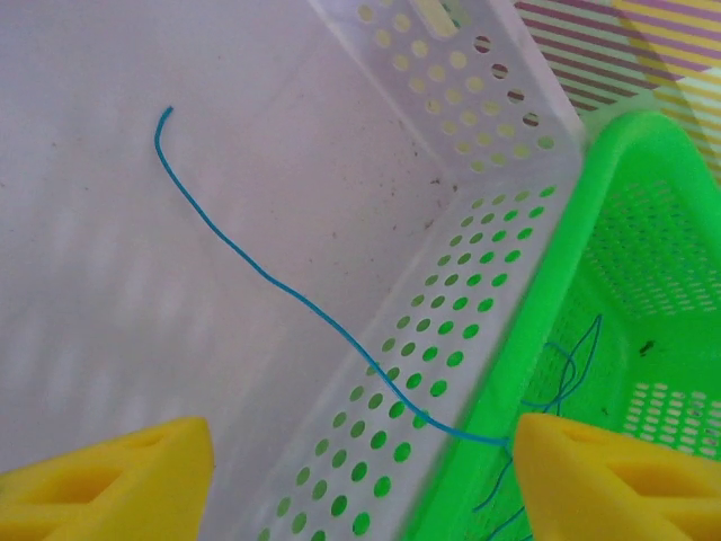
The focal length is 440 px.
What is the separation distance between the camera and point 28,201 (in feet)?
0.540

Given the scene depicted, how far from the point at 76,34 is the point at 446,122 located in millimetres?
180

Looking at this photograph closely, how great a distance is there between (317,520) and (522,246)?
0.148 m

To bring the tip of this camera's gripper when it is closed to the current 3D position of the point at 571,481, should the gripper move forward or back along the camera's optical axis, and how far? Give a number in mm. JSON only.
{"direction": "back", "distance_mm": 22}

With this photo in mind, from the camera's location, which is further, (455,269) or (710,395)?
(710,395)

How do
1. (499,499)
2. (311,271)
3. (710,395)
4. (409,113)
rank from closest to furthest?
1. (311,271)
2. (409,113)
3. (499,499)
4. (710,395)

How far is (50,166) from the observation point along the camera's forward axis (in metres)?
0.168

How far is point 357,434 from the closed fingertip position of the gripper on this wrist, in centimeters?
10.9

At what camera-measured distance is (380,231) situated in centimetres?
24.7

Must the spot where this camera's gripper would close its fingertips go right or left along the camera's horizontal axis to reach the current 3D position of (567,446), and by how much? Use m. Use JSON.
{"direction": "right", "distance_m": 0.034}

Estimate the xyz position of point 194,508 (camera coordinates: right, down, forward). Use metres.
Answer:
(-0.031, 0.046, 0.086)

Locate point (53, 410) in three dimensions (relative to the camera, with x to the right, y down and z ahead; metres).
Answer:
(-0.115, 0.053, 0.167)

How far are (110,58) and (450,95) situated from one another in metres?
0.162

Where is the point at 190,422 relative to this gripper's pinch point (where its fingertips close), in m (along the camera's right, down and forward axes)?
(-0.034, -0.006, -0.006)

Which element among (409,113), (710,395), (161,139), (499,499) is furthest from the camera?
(710,395)

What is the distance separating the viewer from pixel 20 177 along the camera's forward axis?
16.3 cm

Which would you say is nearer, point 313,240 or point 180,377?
point 180,377

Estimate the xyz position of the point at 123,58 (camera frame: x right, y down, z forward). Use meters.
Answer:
(-0.096, -0.089, 0.182)

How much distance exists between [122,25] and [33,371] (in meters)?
0.143

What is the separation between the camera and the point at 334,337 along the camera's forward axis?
0.230m

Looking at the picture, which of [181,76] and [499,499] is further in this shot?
[499,499]

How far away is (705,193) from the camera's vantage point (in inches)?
9.95

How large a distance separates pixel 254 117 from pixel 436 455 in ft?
0.553

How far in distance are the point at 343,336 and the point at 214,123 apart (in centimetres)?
12.1

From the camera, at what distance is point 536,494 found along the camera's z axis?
0.084 metres

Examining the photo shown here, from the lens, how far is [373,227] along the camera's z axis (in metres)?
0.245

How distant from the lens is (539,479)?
0.272 ft
